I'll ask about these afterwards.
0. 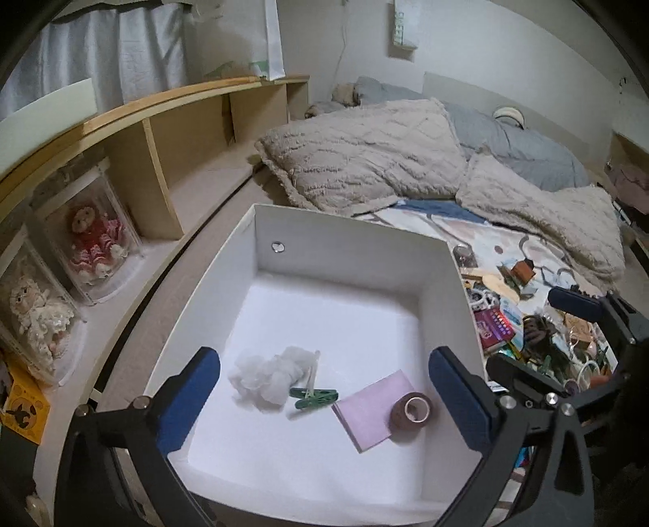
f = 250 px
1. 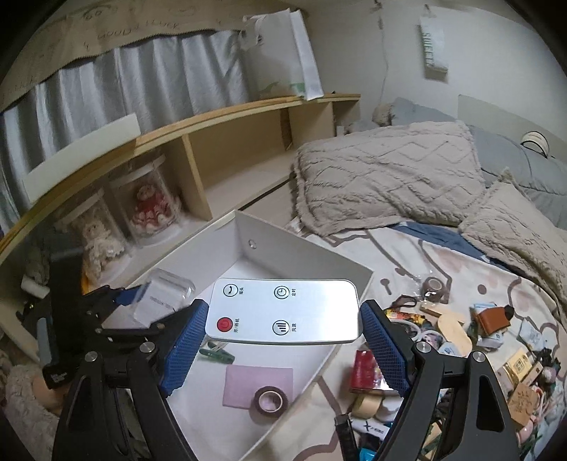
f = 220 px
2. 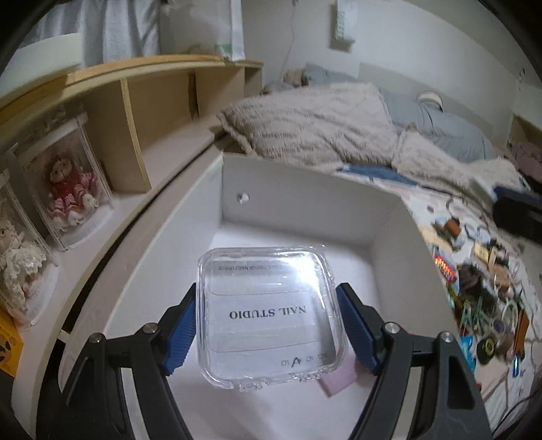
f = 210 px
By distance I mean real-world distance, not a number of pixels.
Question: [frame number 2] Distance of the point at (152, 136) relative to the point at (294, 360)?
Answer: Close to 81.4 cm.

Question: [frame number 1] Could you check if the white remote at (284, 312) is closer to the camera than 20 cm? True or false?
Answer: True.

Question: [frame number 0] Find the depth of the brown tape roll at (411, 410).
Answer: It's 23.8 cm away.

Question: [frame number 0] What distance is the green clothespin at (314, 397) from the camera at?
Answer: I'd estimate 24.3 cm.

